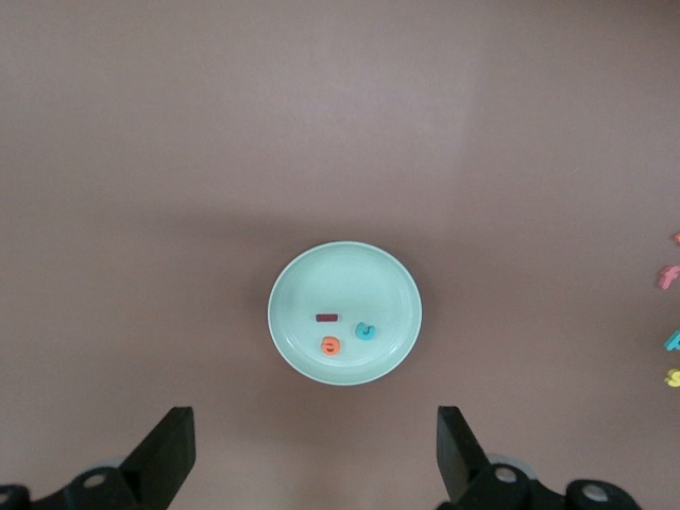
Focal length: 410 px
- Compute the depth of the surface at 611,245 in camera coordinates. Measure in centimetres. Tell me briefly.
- The surface at 611,245 sits 54.0 centimetres from the camera.
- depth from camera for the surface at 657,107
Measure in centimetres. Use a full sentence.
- Seen from the camera, the surface at 657,107 lies at a depth of 49.8 centimetres.
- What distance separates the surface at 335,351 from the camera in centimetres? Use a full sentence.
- From where the picture was taken, the surface at 335,351 is about 55.7 centimetres away.
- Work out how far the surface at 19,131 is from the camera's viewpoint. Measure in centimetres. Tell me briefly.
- The depth at the surface at 19,131 is 48.9 centimetres.
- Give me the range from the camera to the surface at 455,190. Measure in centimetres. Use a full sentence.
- The surface at 455,190 has a depth from the camera of 51.8 centimetres.
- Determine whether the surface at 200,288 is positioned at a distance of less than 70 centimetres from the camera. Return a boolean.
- true
